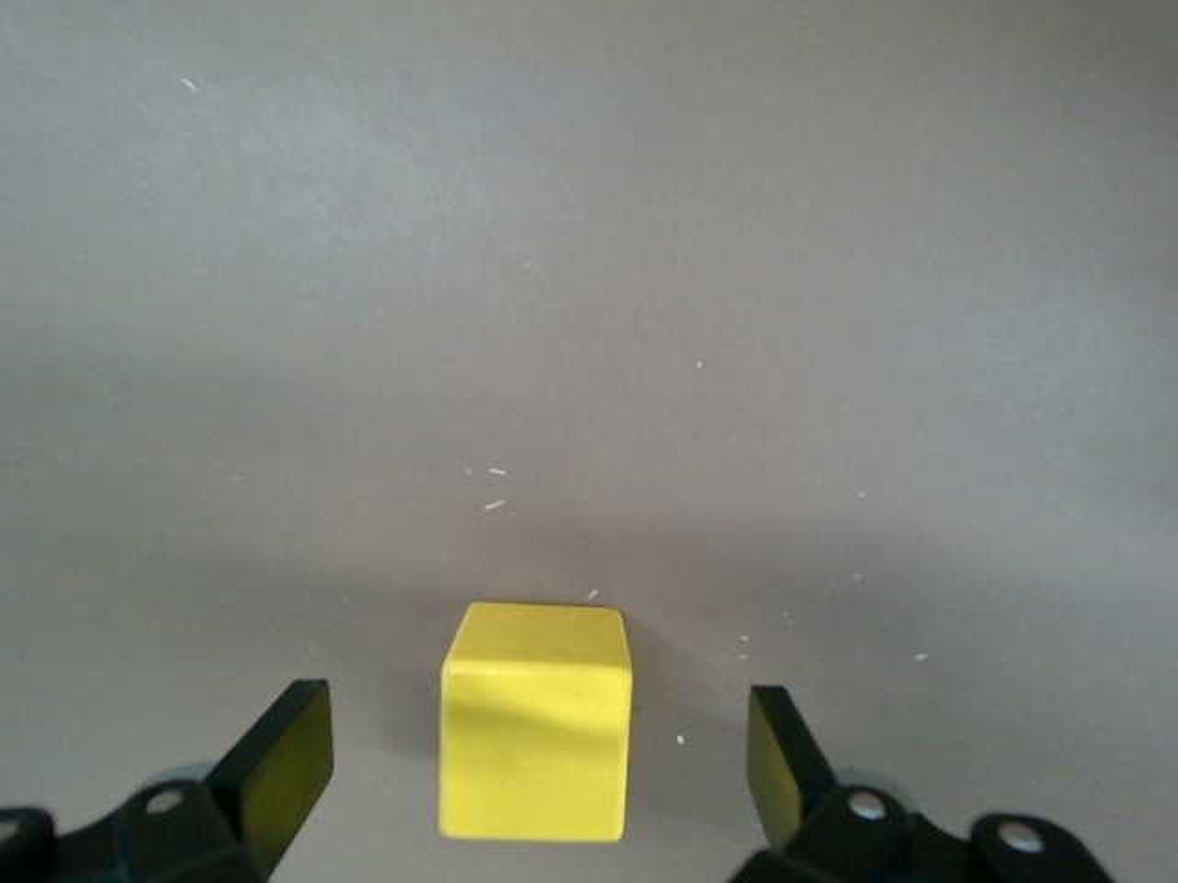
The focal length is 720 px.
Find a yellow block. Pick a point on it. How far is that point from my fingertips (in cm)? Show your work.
Where the fingertips would meet: at (546, 703), depth: about 16.4 cm
Yellow block: at (538, 676), depth: about 18.1 cm
Ahead = object depth - fingertip depth = 18.1 - 16.4 = 1.7 cm
Right of the fingertips: about -0.3 cm
Down from the fingertips: about -0.1 cm
Distance = sqrt(ahead^2 + right^2 + down^2) = sqrt(1.7^2 + (-0.3)^2 + (-0.1)^2) = 1.7 cm
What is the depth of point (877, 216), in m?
0.218
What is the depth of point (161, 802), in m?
0.105
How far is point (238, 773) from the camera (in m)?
0.115
